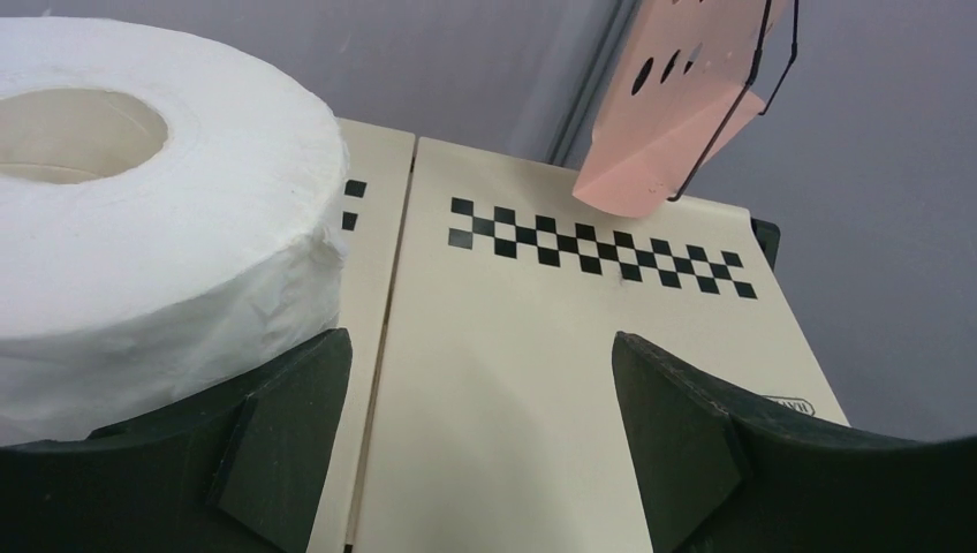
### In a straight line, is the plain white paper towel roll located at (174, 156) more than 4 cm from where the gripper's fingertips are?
yes

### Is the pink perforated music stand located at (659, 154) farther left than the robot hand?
no

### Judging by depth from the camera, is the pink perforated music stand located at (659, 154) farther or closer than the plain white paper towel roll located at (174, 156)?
farther

